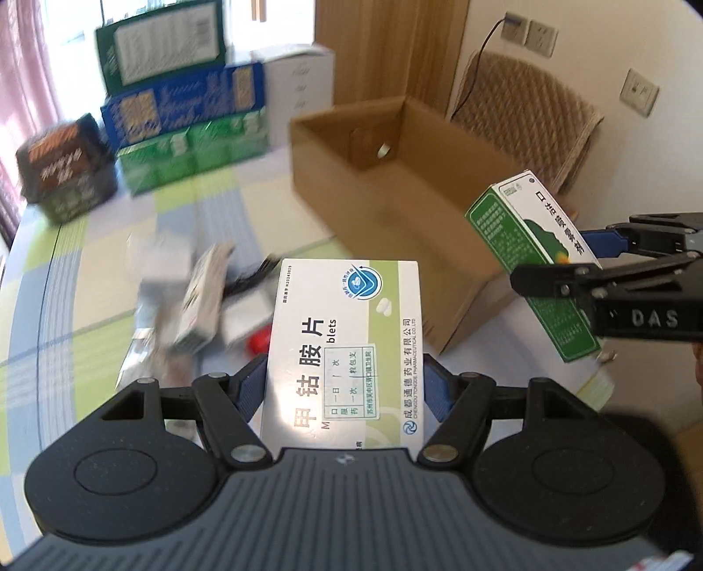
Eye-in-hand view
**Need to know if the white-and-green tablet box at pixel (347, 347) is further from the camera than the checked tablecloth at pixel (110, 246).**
No.

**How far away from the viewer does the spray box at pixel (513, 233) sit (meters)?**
Roughly 0.182 meters.

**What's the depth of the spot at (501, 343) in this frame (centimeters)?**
About 35.5 centimeters.

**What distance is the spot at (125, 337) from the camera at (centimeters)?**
Looks like 32.7 centimeters.

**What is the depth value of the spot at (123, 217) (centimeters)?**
Approximately 44.8 centimeters.

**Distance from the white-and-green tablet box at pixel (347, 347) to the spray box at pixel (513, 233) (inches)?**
Just about 4.9 inches.

